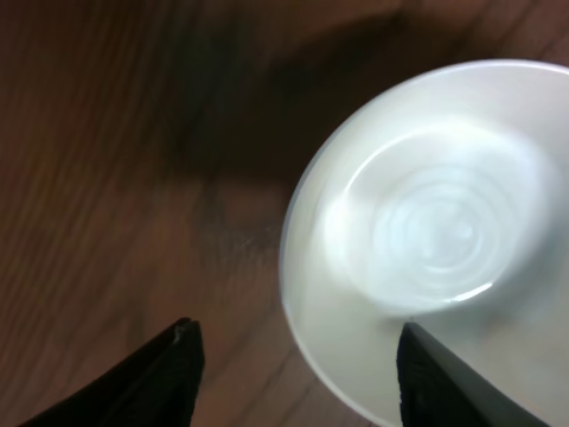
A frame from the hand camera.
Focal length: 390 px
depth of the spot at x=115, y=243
That's 17.7 centimetres.

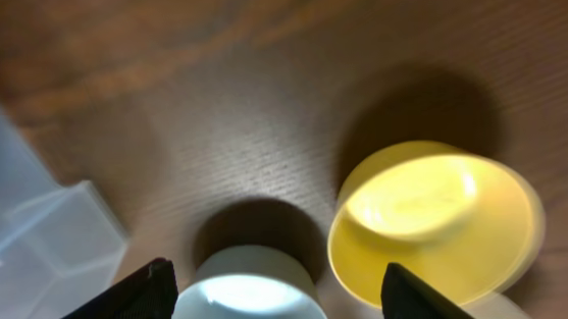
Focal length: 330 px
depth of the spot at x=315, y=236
That's 25.2 centimetres.

